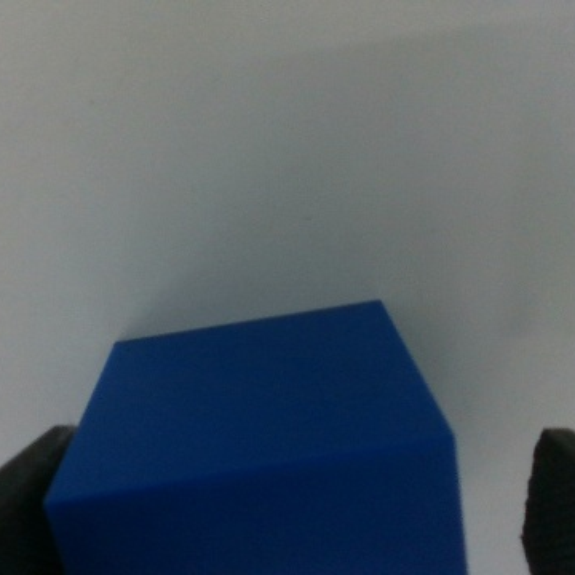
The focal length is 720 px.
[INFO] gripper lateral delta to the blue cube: left: 0.8 centimetres
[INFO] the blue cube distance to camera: 9.5 centimetres
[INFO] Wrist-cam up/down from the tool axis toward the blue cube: up
